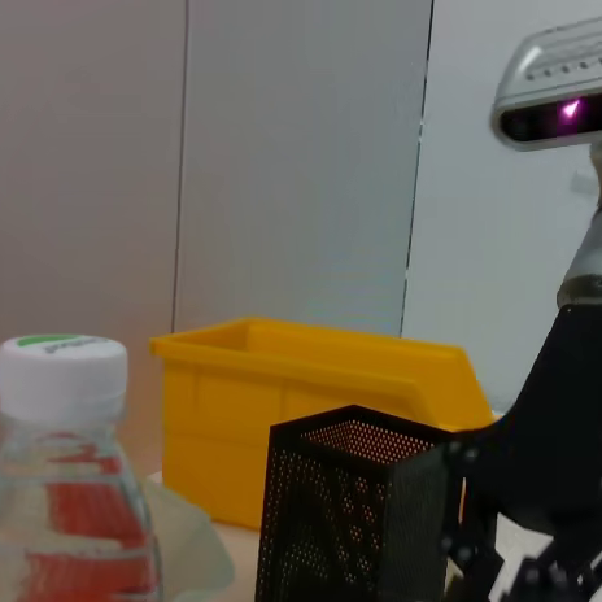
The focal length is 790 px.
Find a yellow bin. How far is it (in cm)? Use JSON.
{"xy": [241, 376], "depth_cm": 51.0}
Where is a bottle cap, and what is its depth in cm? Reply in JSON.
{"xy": [55, 379], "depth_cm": 20.1}
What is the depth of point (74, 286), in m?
0.525
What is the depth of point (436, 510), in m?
0.399
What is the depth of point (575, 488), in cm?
28.9
